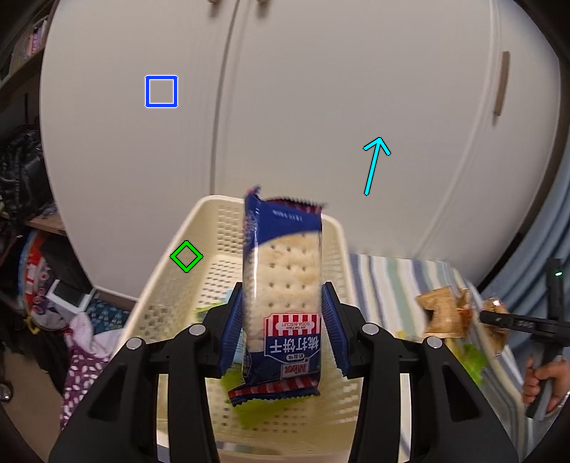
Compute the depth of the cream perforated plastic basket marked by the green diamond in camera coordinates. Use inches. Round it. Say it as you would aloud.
Ten inches.
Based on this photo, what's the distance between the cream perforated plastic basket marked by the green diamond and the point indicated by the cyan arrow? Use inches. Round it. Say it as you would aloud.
Thirteen inches.
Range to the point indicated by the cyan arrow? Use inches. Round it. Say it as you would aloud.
Twelve inches.
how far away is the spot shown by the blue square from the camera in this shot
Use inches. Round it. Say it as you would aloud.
Nine inches.
